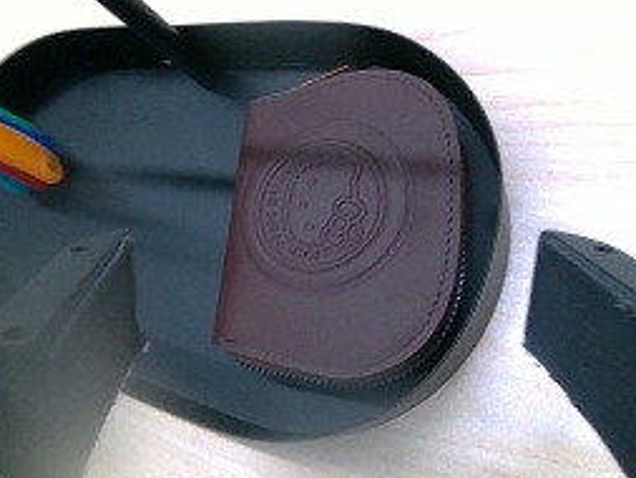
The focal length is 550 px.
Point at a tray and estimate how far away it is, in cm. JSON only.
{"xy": [142, 129], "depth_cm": 27.2}
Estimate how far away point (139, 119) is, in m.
0.275
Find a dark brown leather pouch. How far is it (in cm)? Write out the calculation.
Location: (345, 255)
Edge pixels: (327, 382), (373, 71)
Apparent size = √((373 − 327)² + (382 − 71)²) = 314 px
True size ≈ 10.6 cm
Depth = focal length × true size / apparent size = 550 × 10.6 / 314 = 18.6 cm
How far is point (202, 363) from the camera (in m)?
0.217
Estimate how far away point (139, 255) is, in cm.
24.9
